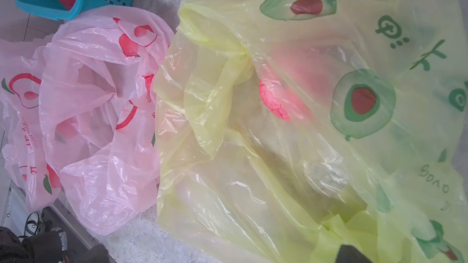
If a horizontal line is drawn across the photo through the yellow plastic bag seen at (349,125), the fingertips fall below it.
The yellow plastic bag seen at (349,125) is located 4.2 in from the end effector's fingertips.
